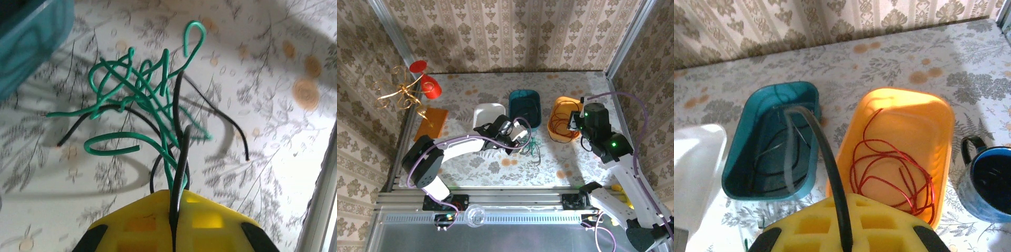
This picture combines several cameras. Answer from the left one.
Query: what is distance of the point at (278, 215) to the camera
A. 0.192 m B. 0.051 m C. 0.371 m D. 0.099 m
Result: A.
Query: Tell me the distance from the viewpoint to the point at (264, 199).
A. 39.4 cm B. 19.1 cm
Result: B.
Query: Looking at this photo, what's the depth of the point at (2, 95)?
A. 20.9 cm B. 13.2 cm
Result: B.
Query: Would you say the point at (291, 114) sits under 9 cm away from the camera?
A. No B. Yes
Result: A.
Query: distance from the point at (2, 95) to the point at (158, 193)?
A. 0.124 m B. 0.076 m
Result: A.
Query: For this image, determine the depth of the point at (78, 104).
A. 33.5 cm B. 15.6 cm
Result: B.
